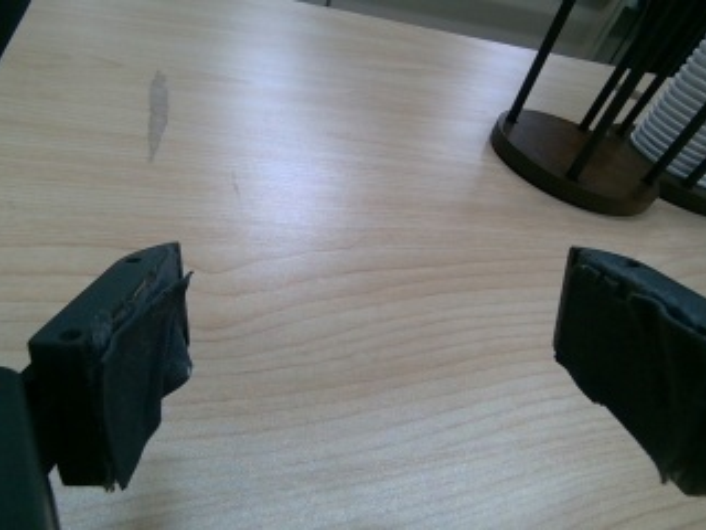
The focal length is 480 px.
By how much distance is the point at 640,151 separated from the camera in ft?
1.141

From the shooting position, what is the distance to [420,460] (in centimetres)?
13.6

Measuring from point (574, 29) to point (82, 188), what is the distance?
2.004m

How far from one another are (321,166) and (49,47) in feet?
0.537

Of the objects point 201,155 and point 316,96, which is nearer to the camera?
point 201,155

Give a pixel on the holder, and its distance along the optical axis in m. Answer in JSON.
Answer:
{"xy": [572, 166], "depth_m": 0.278}

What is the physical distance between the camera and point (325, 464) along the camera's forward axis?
12.7 centimetres

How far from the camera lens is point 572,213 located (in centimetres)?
27.7

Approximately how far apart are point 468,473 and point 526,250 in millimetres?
126

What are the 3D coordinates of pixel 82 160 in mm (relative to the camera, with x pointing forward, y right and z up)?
(188, -110, 43)

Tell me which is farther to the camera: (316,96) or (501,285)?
(316,96)

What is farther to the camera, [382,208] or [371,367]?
[382,208]

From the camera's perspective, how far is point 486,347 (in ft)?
0.580

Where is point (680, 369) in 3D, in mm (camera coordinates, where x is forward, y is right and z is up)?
(74, 49, -16)

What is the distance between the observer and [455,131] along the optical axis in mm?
315

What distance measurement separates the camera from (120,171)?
191 millimetres

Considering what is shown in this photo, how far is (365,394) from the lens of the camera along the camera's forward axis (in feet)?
0.482

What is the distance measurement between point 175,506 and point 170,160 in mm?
146
